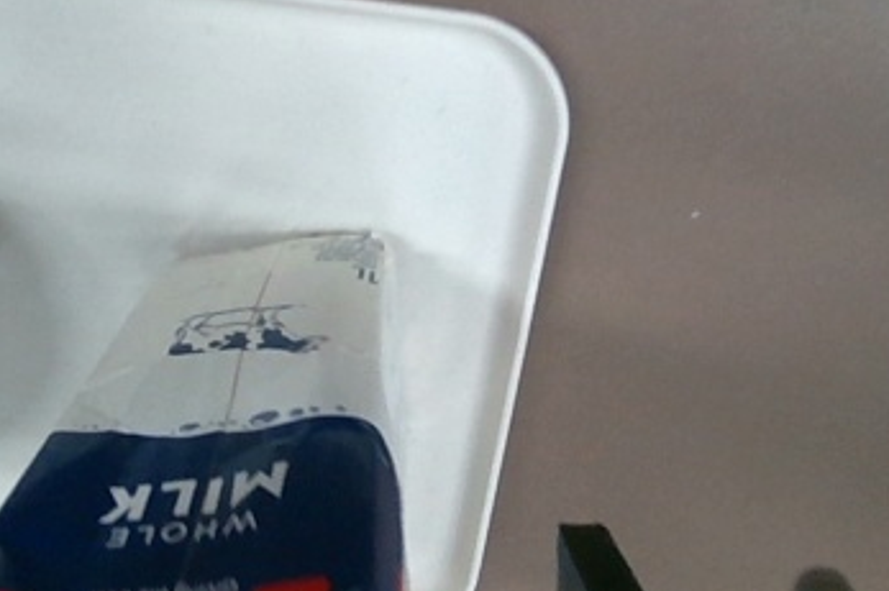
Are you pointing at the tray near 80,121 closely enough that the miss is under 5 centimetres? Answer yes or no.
No.
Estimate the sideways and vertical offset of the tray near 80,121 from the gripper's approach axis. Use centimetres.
The gripper should go 6.4 centimetres to the left and 6.2 centimetres up.
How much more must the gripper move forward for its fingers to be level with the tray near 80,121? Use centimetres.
14.8 centimetres ahead.
